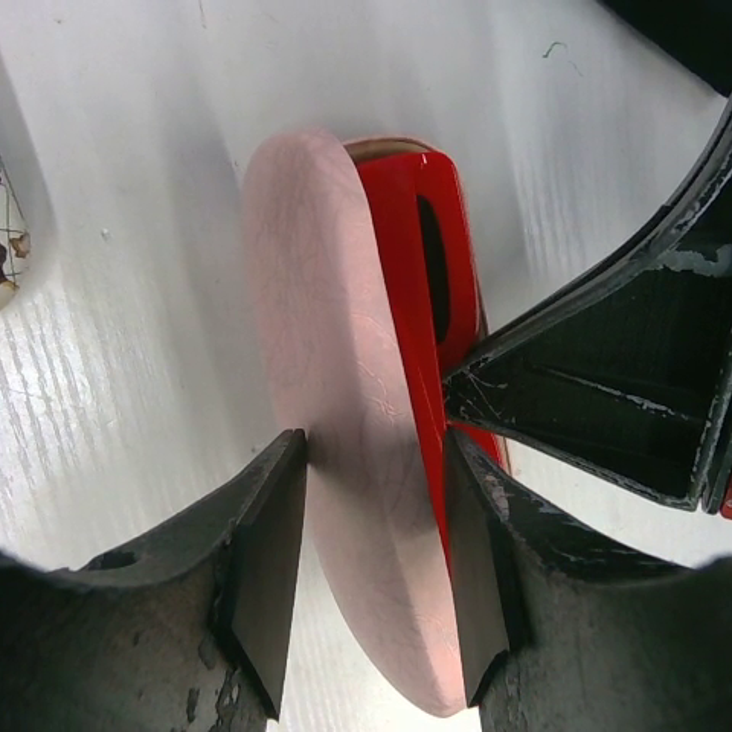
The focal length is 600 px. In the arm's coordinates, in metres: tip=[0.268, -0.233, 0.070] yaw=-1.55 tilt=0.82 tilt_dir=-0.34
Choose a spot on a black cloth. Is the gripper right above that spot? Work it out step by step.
Black cloth: at (726, 38)
Going straight down, the gripper lands at: (371, 441)
Gap right in the picture ≈ 0.157 m
Gap up in the picture ≈ 0.131 m
Picture right, in the arm's axes = (cos(yaw), sin(yaw)) = (cos(-1.55), sin(-1.55)) = (0.021, -1.000)
Picture up, in the arm's axes = (-sin(yaw), cos(yaw)) = (1.000, 0.021)
Move = gap right × picture right + gap up × picture up = 0.157 × (0.021, -1.000) + 0.131 × (1.000, 0.021) = (0.134, -0.154) m
Goal = tip + move = (0.268, -0.233) + (0.134, -0.154) = (0.402, -0.387) m
Length of the move = √(0.134² + (-0.154)²) = 0.204 m
Lined up (within 0.02 m)? 0.204 ≥ 0.02, so no
